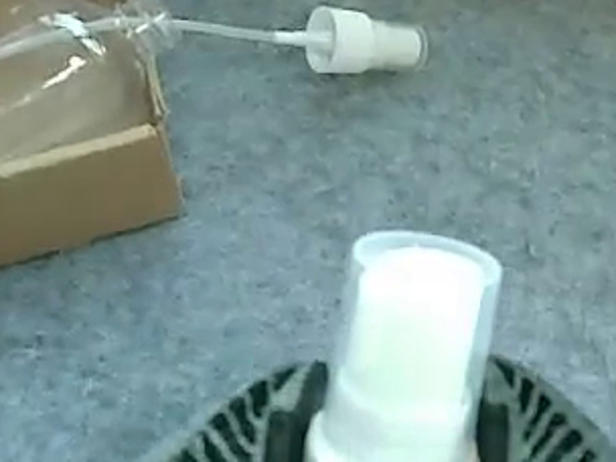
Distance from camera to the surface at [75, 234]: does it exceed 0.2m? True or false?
True
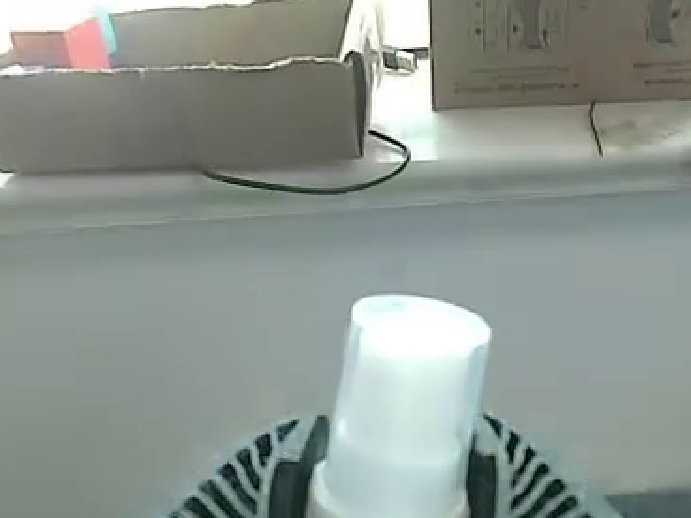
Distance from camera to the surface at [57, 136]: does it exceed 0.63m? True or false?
False
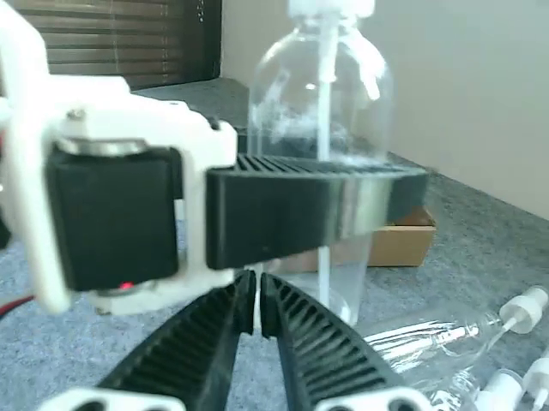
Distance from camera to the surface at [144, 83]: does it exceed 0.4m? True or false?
True
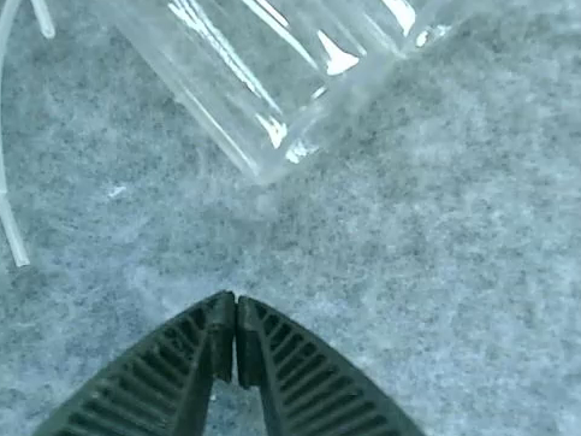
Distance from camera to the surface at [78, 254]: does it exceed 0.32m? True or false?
False
